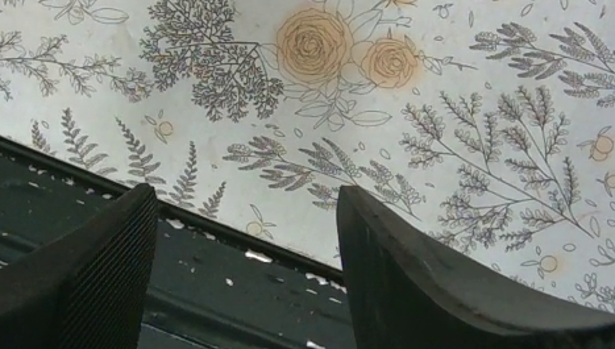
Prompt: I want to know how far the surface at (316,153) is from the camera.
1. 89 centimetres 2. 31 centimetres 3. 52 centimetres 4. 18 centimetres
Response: 2

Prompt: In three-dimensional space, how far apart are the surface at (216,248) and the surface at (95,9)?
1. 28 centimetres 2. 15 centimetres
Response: 2

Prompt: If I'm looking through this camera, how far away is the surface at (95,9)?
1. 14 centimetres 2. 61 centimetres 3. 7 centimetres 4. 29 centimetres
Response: 4

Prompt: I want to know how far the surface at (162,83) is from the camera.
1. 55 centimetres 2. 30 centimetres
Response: 2

